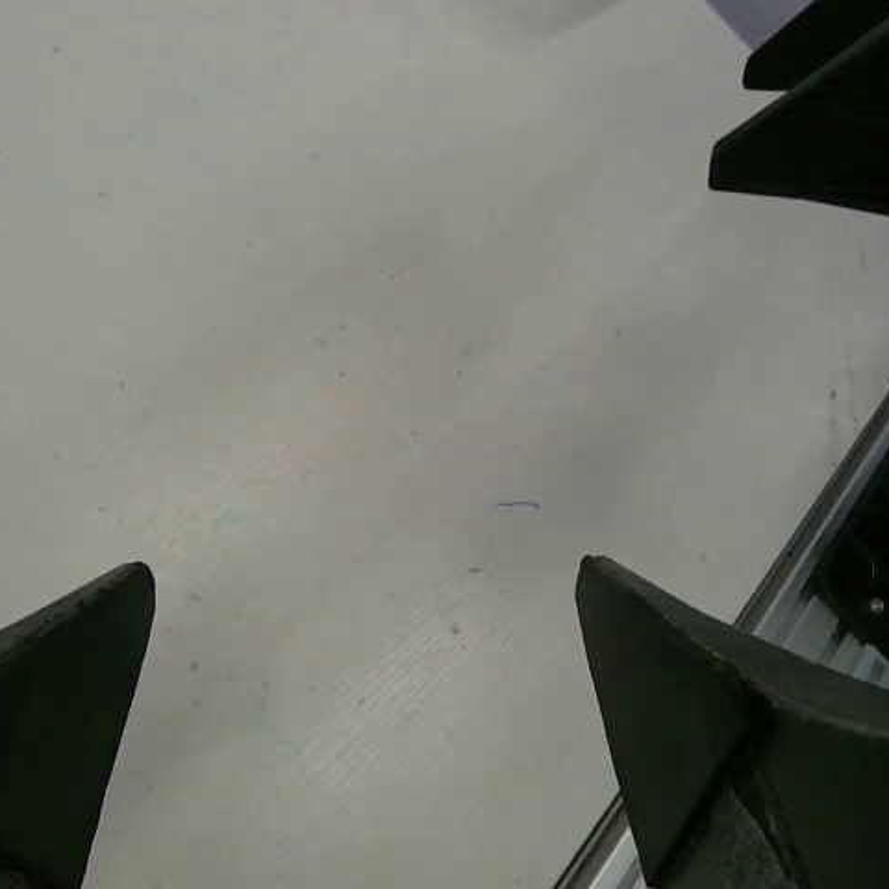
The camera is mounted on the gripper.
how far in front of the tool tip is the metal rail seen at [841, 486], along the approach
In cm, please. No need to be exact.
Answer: 20 centimeters.
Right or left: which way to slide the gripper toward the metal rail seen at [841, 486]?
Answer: Right.
